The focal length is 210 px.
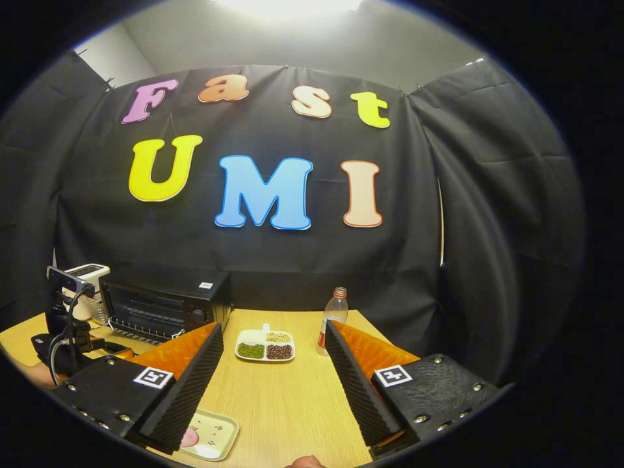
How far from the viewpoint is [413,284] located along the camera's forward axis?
78.2 centimetres

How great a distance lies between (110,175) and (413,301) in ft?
4.66

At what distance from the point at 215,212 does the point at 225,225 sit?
0.202 ft

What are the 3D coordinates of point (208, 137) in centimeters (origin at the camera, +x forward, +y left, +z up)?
(62.9, 36.6, 41.7)

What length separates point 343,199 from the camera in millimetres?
739

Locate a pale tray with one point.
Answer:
[212,437]

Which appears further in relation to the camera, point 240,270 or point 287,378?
point 240,270

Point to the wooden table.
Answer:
(284, 402)

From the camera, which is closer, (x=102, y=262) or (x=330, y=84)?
(x=102, y=262)

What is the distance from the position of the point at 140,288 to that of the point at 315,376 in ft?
1.48

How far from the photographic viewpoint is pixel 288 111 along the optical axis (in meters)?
0.70

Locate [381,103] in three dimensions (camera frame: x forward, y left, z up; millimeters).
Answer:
(813, -394, 739)

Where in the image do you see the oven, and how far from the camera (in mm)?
(164,306), 457 mm

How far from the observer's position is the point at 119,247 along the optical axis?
0.55 m

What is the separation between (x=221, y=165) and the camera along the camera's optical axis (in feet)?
2.10

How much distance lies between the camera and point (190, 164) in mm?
614

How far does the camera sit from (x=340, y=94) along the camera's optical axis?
0.77 metres

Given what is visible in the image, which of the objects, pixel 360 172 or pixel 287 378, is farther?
pixel 360 172

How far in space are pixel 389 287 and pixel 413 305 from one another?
6.49 inches

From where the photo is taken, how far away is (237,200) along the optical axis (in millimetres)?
653
